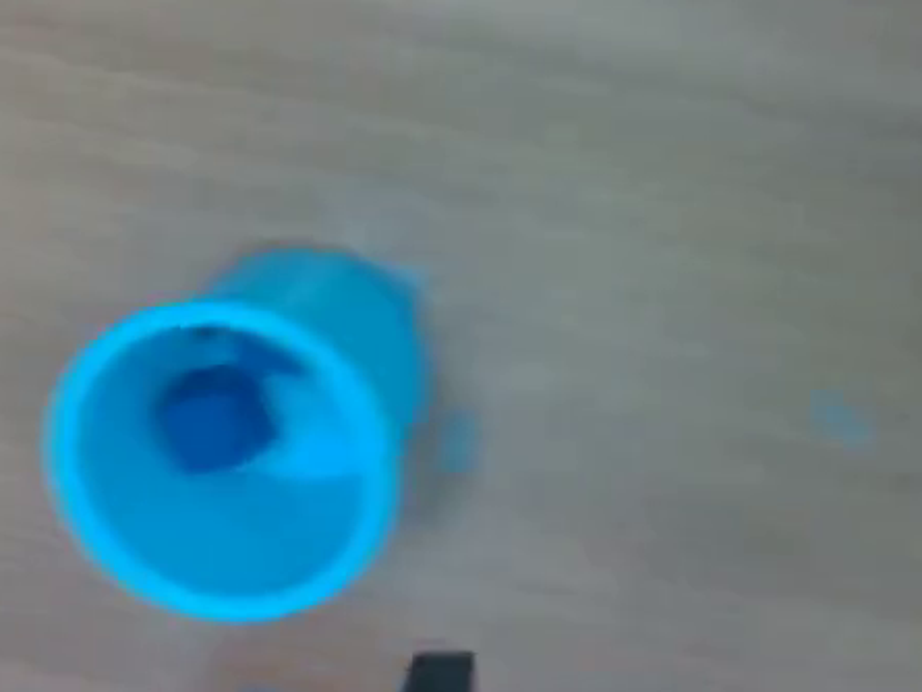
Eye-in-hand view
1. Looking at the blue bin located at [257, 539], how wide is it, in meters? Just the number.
0.116
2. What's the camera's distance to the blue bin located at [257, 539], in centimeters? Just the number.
40.0
